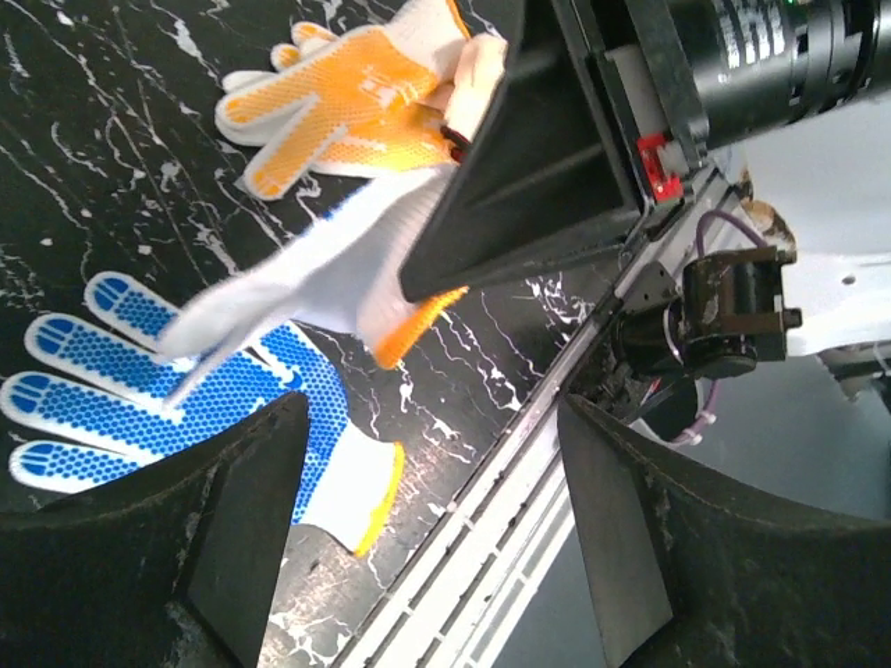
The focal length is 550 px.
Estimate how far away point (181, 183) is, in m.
0.34
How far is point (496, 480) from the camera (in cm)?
40.9
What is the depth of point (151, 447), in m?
0.30
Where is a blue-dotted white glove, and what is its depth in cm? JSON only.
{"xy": [116, 418], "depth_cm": 29.5}
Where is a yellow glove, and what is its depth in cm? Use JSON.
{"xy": [369, 75], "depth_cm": 40.8}
